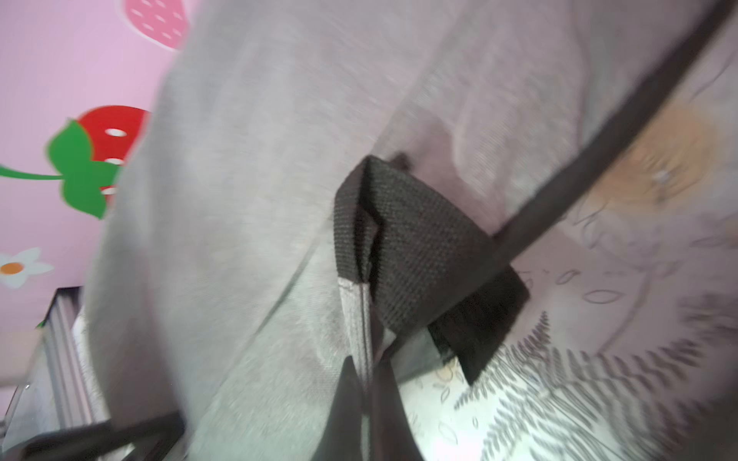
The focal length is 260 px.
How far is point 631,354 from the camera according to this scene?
0.104 meters

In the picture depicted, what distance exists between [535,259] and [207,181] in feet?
0.621

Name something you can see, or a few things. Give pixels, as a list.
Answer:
- black webbing handle (419, 247)

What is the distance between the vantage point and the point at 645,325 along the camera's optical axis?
10.3 cm

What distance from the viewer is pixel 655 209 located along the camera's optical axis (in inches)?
4.11

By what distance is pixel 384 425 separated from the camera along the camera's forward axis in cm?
6.4

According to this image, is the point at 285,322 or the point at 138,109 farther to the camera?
the point at 138,109

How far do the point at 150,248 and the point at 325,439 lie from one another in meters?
0.186

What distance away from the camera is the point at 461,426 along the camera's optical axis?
130 millimetres

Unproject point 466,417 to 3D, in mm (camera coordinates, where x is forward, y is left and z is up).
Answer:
(129, -51, -88)

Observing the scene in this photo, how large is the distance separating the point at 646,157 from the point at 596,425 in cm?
10.4

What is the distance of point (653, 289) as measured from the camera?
0.103 m

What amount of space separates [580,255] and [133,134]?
1.523 feet

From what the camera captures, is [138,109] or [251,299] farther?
[138,109]

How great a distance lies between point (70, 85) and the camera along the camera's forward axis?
275mm

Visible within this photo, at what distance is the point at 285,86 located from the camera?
14.3 cm

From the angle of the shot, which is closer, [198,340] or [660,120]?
[660,120]

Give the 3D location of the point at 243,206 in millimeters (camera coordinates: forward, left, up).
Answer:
(145, 68, 12)
